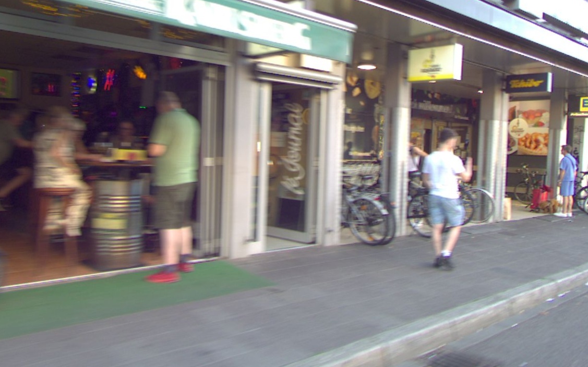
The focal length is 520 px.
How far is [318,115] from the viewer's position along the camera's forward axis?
7.24m

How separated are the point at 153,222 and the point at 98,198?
0.71 meters

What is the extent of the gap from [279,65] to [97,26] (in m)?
2.24

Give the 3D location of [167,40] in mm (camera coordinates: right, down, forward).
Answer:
(-1356, -1460, 5362)

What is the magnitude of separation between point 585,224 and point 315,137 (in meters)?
7.07

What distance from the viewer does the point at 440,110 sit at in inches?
588

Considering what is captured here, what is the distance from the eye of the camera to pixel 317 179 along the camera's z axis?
7379mm

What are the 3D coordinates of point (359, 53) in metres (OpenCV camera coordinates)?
(1.17, -2.28, 9.47)

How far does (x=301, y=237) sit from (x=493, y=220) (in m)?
5.16

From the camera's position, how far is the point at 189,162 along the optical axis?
204 inches

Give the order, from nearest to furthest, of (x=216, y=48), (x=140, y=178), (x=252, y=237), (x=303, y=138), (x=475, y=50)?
(x=140, y=178)
(x=216, y=48)
(x=252, y=237)
(x=303, y=138)
(x=475, y=50)

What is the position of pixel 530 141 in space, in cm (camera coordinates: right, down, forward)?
(669, -117, 1542)

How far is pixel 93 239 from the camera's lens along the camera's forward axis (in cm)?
531

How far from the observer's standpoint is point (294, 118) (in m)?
7.67

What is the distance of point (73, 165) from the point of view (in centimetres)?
504

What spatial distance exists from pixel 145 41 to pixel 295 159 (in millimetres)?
3009

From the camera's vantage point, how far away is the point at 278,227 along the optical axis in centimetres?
772

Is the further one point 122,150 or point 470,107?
point 470,107

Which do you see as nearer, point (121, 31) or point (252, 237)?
point (121, 31)

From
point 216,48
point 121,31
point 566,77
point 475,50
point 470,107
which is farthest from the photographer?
point 470,107

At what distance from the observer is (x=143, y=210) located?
17.7ft

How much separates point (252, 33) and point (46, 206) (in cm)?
268

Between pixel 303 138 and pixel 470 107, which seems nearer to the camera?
pixel 303 138
